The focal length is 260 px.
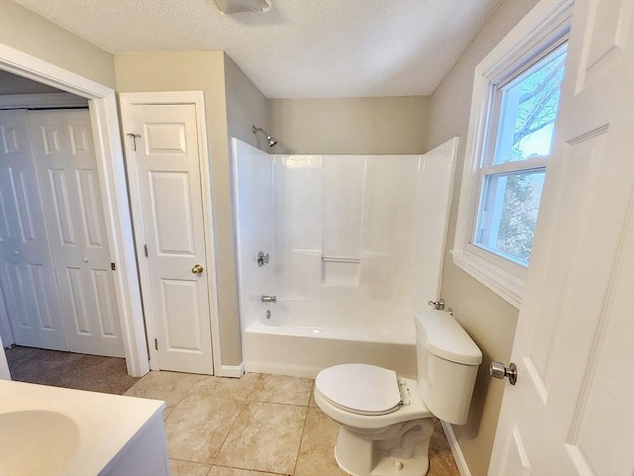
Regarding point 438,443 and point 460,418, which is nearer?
point 460,418

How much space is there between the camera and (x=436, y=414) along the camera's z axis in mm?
1186

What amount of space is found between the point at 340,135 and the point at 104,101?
5.82 feet

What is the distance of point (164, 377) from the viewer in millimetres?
1985

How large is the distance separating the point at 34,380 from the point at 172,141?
205cm

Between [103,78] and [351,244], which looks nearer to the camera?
[103,78]

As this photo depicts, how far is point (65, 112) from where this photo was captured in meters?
1.84

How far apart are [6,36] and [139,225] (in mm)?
1057

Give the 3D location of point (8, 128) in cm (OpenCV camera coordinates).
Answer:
(-227, -81, 191)

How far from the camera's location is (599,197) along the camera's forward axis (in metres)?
0.43

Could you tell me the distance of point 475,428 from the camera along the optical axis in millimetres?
1238

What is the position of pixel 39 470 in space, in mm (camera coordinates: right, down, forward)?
(-735, 616, 687)

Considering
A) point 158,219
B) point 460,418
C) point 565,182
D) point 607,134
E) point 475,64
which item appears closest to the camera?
point 607,134

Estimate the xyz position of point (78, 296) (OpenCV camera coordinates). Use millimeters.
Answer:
(-1936, 475, 2109)

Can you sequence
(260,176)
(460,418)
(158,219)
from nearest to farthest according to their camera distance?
(460,418)
(158,219)
(260,176)

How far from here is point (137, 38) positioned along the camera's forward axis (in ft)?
4.83

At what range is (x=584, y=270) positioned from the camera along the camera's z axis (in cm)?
46

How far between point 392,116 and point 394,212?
884mm

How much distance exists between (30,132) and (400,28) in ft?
8.54

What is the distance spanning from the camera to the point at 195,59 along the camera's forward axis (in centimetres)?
161

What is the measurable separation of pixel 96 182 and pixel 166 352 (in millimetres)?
1378

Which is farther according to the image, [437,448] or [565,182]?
[437,448]

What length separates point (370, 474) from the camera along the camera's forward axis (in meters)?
1.32
